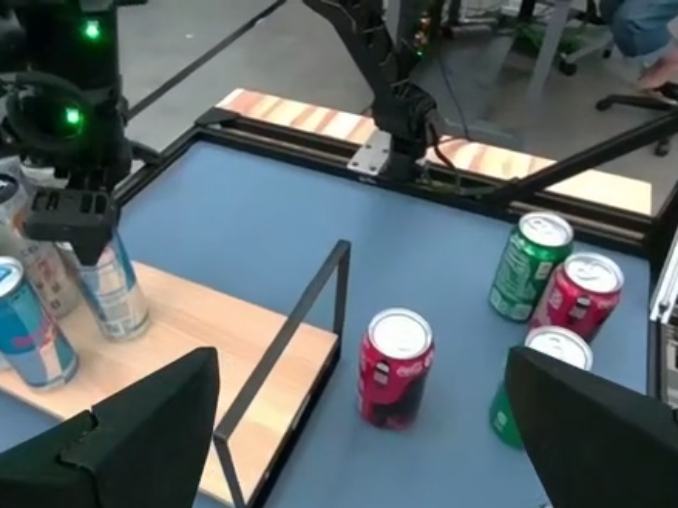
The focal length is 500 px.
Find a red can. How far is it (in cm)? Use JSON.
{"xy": [396, 346], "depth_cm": 43.0}
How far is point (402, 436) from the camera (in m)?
0.509
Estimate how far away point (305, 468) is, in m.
0.488
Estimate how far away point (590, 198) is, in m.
0.746
